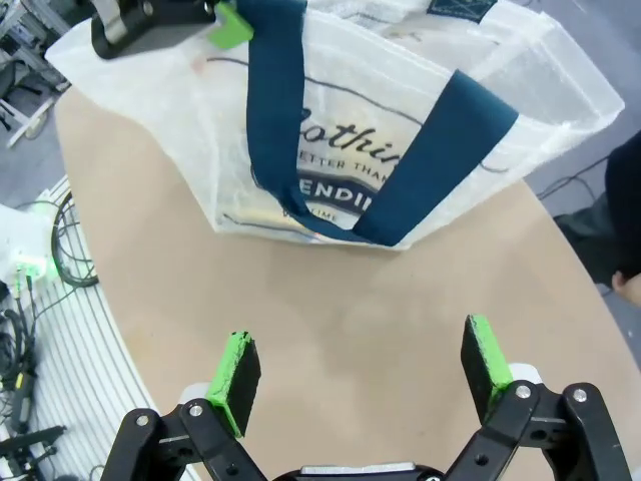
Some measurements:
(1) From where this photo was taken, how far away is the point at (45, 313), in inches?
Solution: From the lens, the point at (45, 313) is about 25.6 inches away.
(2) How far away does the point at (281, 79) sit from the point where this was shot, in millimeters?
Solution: From the viewpoint of this photo, the point at (281, 79) is 189 millimeters away.
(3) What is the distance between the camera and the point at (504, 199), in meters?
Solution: The point at (504, 199) appears at a camera distance of 0.440 meters.
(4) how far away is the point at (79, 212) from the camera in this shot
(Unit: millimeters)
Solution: The camera is separated from the point at (79, 212) by 524 millimeters.
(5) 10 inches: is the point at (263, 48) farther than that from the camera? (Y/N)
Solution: N
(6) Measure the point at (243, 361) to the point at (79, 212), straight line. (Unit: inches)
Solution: Between the point at (243, 361) and the point at (79, 212), the distance is 22.5 inches.
